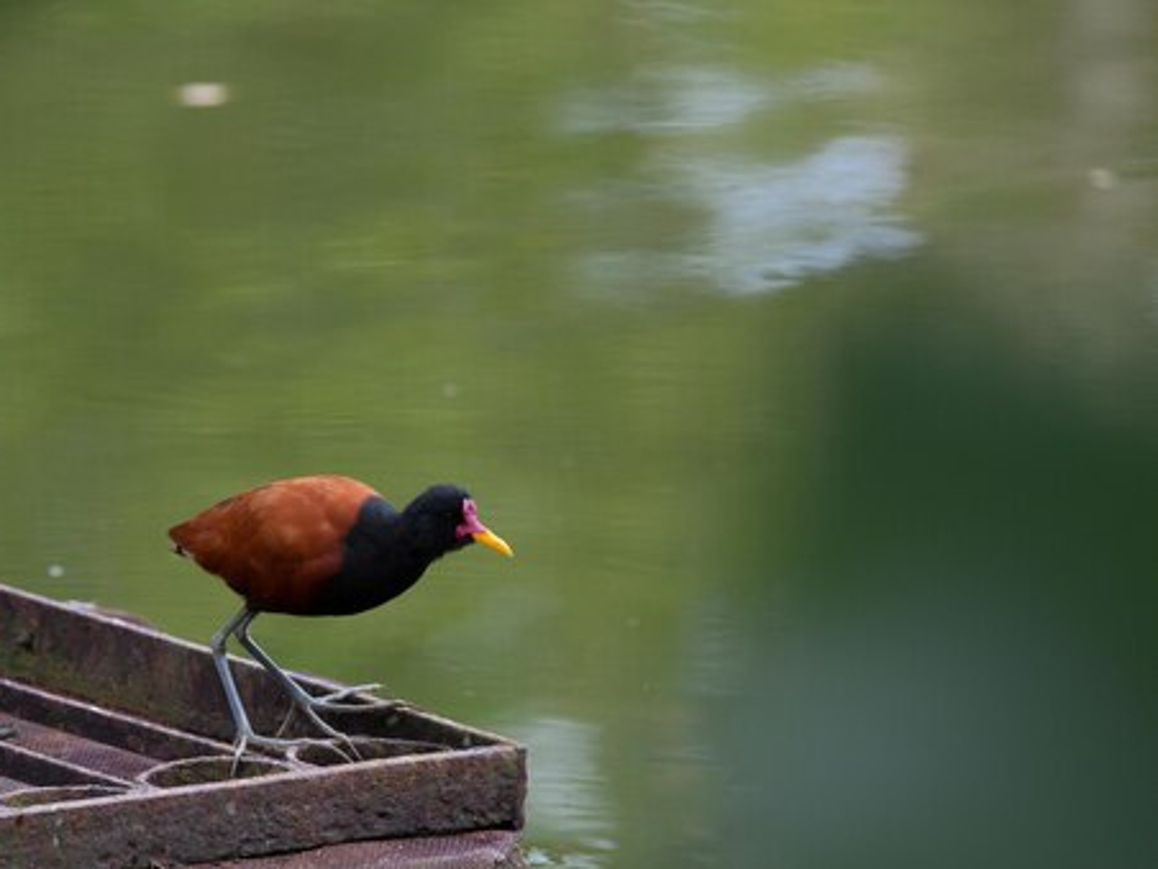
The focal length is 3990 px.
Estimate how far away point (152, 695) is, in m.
2.428
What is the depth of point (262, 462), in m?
3.036
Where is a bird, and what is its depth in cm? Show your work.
Position in the image: (318, 567)
Endpoints: (211, 642), (464, 490)
Size in the image = √((464 - 211)² + (642 - 490)²) = 295 px
True size ≈ 16.5 cm
Depth = focal length · true size / size in the image = 3990 · 16.5 / 295 = 223.2 cm
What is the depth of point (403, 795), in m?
2.195
